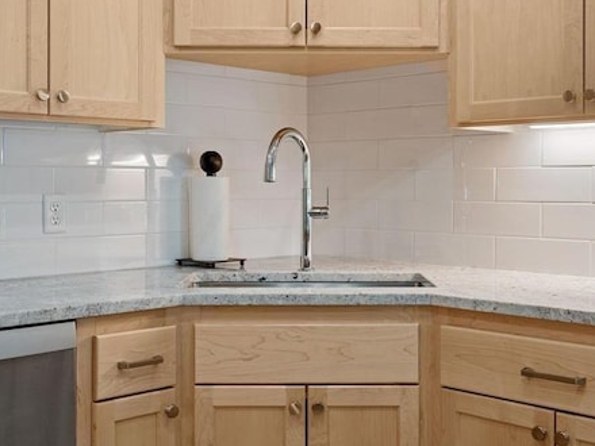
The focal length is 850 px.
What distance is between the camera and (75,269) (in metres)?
2.54

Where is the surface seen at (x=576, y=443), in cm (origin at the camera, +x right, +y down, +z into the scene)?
(61, 48, 186)

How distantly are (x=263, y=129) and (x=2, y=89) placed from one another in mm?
1087

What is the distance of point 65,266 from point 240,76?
2.94 feet

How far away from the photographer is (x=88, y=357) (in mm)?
1965

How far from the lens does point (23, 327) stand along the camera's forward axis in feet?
6.06

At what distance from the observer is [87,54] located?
2255 mm

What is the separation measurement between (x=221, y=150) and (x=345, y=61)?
0.53m

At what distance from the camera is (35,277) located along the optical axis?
244 cm

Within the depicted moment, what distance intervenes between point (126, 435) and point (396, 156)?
1.33 meters

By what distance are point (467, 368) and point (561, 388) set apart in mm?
242

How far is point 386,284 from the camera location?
8.35ft

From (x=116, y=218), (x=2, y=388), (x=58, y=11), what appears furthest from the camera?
(x=116, y=218)

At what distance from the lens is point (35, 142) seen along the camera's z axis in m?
2.43

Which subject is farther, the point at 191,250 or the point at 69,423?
the point at 191,250

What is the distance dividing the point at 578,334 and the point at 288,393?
708 millimetres

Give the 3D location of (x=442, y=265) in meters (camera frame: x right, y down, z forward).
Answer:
(0.47, 0.14, 2.73)

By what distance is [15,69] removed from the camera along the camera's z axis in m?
2.12

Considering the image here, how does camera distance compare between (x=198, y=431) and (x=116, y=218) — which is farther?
(x=116, y=218)

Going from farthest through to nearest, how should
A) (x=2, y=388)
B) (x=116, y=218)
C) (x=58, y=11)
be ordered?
(x=116, y=218) > (x=58, y=11) > (x=2, y=388)

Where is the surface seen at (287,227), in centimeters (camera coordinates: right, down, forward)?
(-4, 2, 308)

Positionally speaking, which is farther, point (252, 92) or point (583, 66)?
point (252, 92)

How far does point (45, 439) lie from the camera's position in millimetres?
1896
